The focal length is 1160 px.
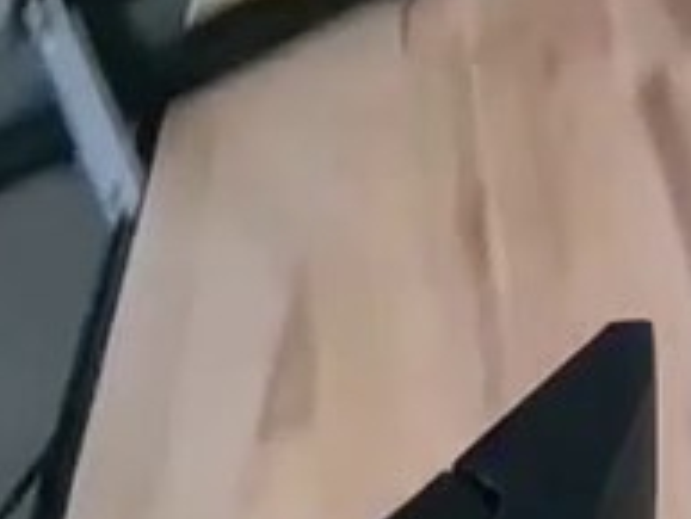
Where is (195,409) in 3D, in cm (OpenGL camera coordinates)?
(-6.6, -7.0, -59.3)

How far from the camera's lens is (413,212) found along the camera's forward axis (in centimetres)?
60.2

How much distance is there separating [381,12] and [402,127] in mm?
144

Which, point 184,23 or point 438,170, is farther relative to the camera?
point 184,23

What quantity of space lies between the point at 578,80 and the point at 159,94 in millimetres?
341

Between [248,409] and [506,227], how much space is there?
0.143m

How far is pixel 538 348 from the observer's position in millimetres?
484

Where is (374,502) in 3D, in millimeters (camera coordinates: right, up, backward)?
(14, -96, -482)

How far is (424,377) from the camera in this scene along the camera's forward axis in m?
0.514

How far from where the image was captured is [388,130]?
0.669m

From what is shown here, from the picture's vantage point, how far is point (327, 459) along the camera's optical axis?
0.516 metres

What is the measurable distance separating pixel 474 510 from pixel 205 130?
2.407 feet

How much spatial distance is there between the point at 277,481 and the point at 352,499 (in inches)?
1.78

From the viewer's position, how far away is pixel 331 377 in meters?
0.551

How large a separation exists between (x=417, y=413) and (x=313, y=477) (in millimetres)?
50

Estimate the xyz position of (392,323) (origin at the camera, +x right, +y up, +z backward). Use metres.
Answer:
(0.023, -0.029, -0.551)

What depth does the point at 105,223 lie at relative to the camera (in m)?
0.777

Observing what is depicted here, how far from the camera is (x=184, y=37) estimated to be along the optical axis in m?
0.864

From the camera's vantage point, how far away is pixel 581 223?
522 mm
